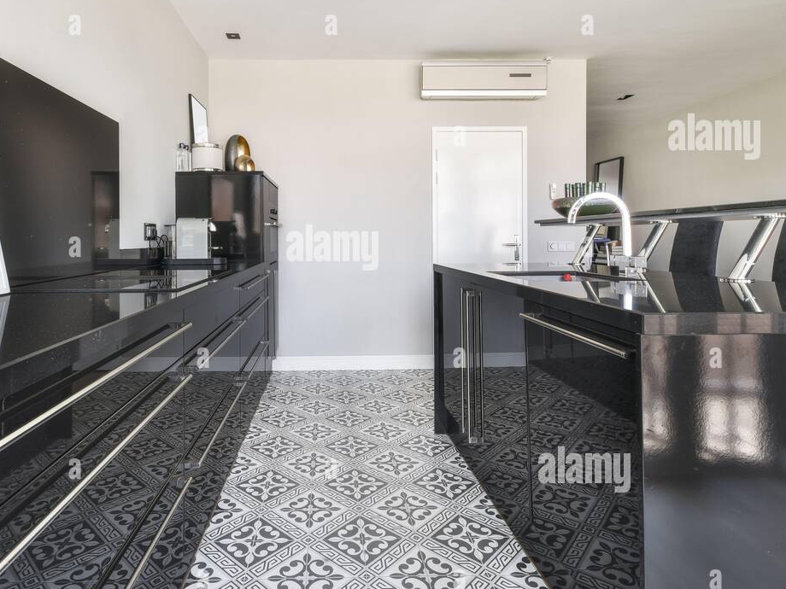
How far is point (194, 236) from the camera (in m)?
3.268
